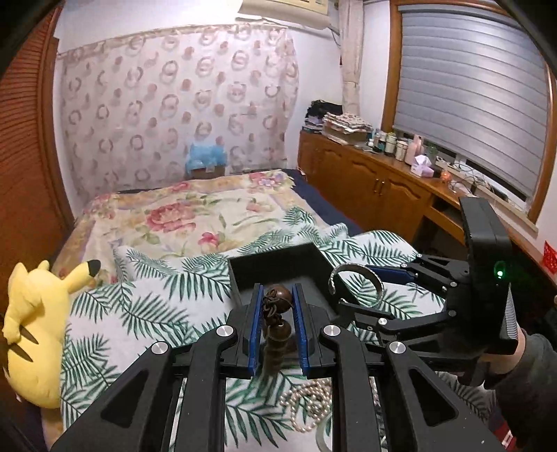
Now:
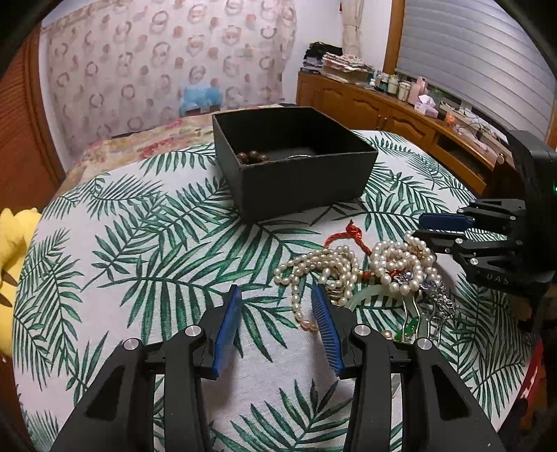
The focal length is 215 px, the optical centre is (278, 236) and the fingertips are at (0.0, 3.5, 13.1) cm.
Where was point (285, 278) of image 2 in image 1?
[286, 402]
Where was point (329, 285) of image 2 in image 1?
[314, 407]
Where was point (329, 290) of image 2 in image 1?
[314, 410]
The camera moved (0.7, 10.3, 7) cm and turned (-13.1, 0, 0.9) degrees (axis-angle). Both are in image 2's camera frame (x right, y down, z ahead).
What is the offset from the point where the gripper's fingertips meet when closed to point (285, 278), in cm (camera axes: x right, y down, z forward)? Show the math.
Match in image 1: (286, 402)
Lens distortion: too large to triangulate
Depth by eye ≈ 14.3 cm
Right of the camera = (x − centre x) × depth ÷ focal length = (285 − 278) × 14.3 ÷ 215 = 0.5 cm
Down from the camera = (y − centre y) × depth ÷ focal length = (278 − 236) × 14.3 ÷ 215 = 2.8 cm
Offset = (right, down, depth) − fingertips = (0.5, 2.8, 14.3) − (0.0, 3.5, 13.1) = (0.5, -0.7, 1.2) cm
Would closing now pinch that exact spot? maybe
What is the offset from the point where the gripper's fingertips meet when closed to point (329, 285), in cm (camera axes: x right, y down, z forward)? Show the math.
Match in image 1: (314, 407)
Lens distortion: too large to triangulate
Depth by eye ≈ 13.7 cm
Right of the camera ≈ 3.4 cm
Down from the camera ≈ 3.2 cm
Offset = (right, down, depth) − fingertips = (3.4, 3.2, 13.7) − (0.0, 3.5, 13.1) = (3.4, -0.3, 0.6) cm
Would closing now pinch that exact spot? maybe
